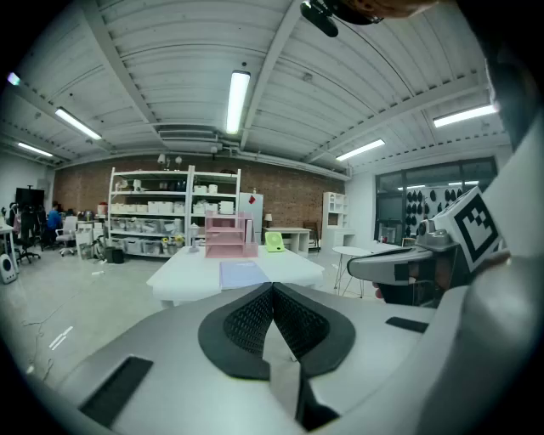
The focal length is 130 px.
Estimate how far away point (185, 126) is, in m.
2.011
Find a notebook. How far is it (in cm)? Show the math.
Position in the image: (242, 273)
Edge pixels: (219, 275), (266, 275)
Size in pixels = 266 − 219 = 47 px
Physical size ≈ 19.4 cm
Distance = focal length × physical size ÷ size in pixels = 130 × 19.4 ÷ 47 = 53.7 cm
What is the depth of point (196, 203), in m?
2.657
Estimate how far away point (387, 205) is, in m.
3.124
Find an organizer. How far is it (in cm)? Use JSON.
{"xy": [224, 236], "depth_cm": 75.9}
